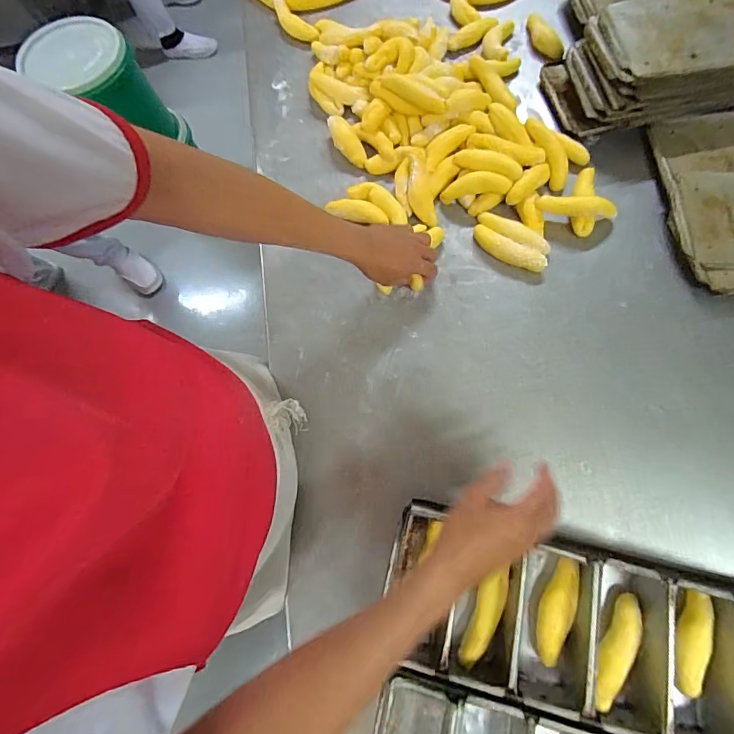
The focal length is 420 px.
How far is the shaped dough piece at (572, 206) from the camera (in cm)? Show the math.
Edges: (536, 204), (616, 208)
Real span: about 12.9 cm
Span in the image = sqrt((616 - 536)^2 + (208 - 204)^2) = 80 px
Depth = focal length * real span / span in the image = 420 * 12.9 / 80 = 67.7 cm
